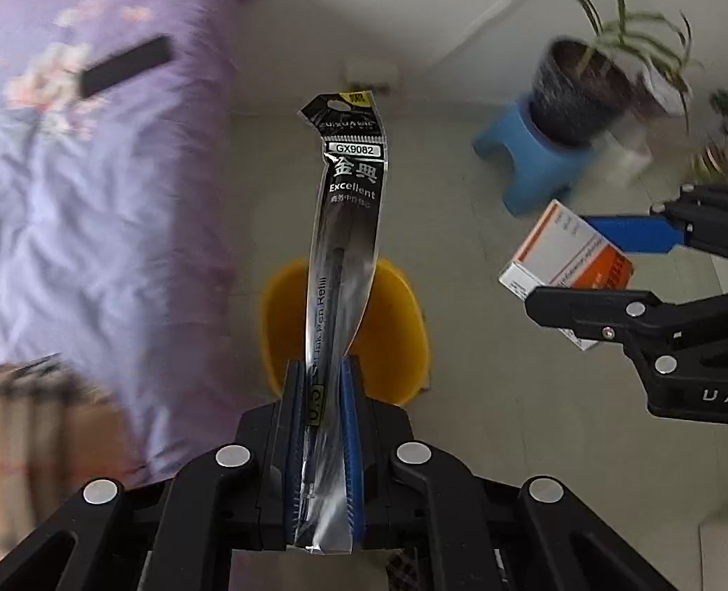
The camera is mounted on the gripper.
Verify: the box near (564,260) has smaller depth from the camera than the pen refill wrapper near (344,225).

no

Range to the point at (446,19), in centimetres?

Depth: 89.8 centimetres.

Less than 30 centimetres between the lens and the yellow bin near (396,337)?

no

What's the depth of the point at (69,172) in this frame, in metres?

About 0.444 metres.

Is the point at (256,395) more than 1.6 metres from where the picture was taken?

no

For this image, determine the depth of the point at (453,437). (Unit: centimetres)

It's about 88.5 centimetres away.

